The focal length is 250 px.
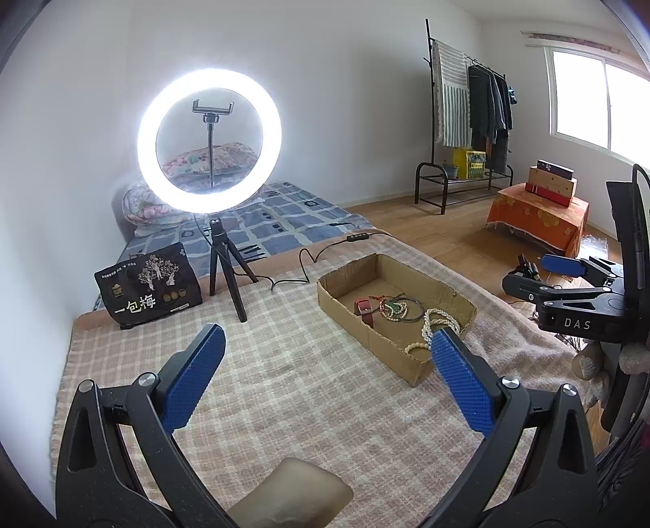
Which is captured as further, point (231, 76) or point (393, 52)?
point (393, 52)

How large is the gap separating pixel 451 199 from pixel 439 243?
980mm

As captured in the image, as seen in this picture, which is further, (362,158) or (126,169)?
(362,158)

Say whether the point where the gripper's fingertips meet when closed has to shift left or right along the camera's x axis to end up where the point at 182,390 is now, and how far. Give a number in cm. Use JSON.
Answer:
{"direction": "left", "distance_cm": 5.1}

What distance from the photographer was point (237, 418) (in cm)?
27.6

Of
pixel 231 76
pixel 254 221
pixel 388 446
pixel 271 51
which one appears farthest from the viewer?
pixel 271 51

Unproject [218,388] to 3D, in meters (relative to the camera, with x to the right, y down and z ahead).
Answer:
(-0.165, 0.202, 0.319)

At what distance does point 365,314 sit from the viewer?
1.254ft

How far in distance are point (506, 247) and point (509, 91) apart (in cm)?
189.9

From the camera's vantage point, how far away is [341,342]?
0.40m

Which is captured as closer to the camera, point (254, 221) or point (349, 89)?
point (254, 221)

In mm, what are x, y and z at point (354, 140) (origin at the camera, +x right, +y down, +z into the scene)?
(219, -895, 1777)

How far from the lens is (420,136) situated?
2023 millimetres

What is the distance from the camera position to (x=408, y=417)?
0.874 feet

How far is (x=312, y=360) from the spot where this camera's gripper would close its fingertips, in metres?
0.27

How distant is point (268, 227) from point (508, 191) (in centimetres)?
162.1

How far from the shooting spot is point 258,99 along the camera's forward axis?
347 mm

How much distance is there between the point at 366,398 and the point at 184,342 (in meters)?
0.34

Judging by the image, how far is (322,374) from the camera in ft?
1.14

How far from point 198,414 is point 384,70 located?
2280mm

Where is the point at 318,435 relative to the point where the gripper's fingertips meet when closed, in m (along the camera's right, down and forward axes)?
(-0.009, 0.192, 0.127)

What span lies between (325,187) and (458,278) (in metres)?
1.49

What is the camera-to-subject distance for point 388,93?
5.590ft

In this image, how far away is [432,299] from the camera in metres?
0.44

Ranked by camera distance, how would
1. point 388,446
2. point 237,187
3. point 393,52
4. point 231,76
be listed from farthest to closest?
point 393,52
point 237,187
point 231,76
point 388,446

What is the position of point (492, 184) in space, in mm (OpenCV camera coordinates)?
(2121, -923, 2590)

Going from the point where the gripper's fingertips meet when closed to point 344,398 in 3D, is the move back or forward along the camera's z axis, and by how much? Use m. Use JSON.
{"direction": "forward", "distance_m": 0.175}
